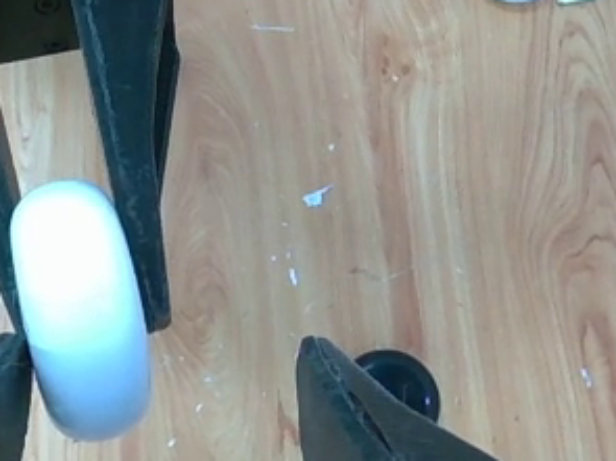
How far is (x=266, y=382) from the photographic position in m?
0.393

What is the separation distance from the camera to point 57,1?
7.34 inches

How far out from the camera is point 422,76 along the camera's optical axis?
43.8 cm

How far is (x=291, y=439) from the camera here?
0.390 m

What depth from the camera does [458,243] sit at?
42.2 centimetres

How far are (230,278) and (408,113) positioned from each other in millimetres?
127

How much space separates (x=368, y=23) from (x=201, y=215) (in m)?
0.137

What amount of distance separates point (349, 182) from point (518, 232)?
0.292 feet

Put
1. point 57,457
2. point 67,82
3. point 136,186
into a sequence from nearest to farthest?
point 136,186
point 57,457
point 67,82

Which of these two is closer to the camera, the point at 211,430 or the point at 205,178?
the point at 211,430

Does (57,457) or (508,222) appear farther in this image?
(508,222)

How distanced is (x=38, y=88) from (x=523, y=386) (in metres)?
0.285

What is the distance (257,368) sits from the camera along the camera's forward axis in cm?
39.4

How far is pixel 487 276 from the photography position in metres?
0.421

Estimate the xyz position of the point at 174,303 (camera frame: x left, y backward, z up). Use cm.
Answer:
(6.6, -39.5, -3.6)

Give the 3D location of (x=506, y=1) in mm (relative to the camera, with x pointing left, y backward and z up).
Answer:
(-103, -449, 121)

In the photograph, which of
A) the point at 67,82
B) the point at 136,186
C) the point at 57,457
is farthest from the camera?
the point at 67,82

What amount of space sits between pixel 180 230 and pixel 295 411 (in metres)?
0.105

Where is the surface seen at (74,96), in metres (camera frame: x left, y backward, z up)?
(0.120, -0.409, 0.069)

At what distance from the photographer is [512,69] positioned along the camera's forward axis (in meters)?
0.446

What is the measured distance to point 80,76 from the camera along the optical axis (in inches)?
16.20

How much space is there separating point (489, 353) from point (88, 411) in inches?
11.84

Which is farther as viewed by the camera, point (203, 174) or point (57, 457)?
point (203, 174)
